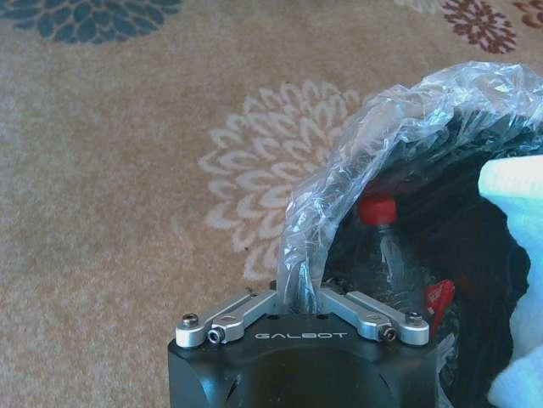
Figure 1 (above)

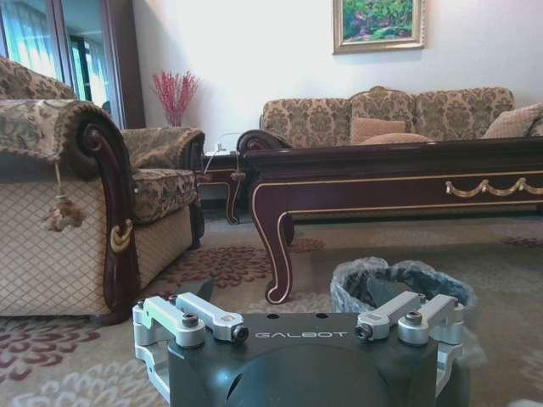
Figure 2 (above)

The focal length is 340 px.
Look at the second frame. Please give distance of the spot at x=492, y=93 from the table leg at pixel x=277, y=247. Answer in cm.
256.8 centimeters.

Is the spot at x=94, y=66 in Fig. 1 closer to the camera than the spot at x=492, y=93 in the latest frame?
Yes.

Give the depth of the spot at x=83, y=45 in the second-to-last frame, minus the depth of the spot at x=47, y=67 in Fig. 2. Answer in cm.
-223.9 centimeters.

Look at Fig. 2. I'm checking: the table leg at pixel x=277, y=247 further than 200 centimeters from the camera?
No.

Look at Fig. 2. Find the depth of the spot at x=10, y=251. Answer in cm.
95.9 centimeters.

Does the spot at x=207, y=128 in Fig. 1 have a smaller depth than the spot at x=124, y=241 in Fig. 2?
Yes.

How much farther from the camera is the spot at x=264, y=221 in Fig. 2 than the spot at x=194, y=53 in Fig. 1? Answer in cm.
46.1 centimeters.

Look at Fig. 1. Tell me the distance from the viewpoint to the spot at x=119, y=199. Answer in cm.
48.0 centimeters.

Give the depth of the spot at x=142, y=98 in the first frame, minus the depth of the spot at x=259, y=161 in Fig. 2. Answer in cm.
-46.0 centimeters.

